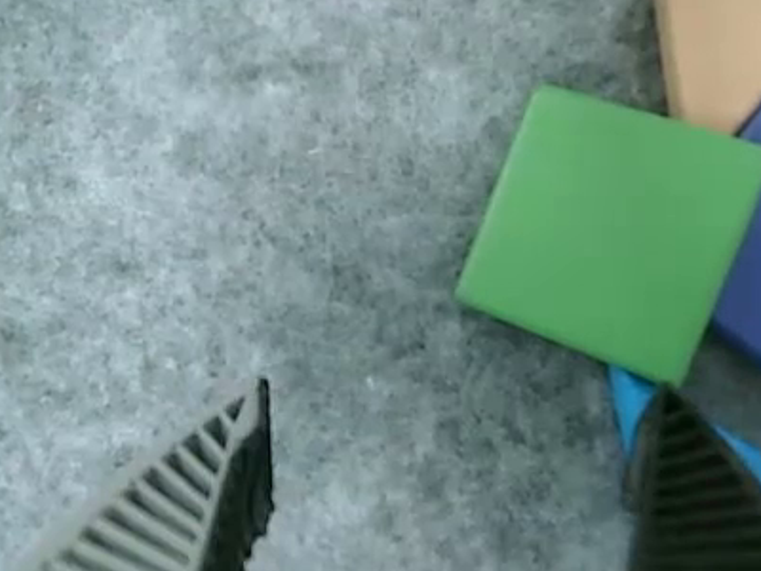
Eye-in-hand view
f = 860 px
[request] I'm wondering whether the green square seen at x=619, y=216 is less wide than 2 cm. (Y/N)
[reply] N
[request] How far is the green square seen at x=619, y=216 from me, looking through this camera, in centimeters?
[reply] roughly 12.2 cm
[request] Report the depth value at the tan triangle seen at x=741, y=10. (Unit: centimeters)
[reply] roughly 12.7 cm
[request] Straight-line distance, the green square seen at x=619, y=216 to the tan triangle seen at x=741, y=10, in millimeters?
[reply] roughly 36 mm
